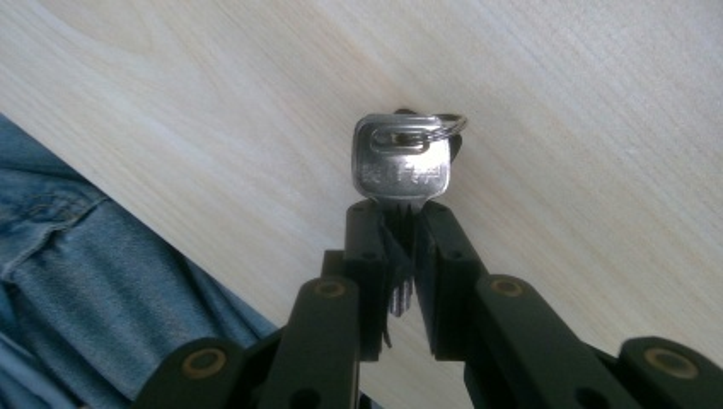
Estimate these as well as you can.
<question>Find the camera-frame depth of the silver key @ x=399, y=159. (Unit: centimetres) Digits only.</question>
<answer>7.5</answer>
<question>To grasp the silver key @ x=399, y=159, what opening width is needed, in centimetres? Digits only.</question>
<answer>1.9</answer>
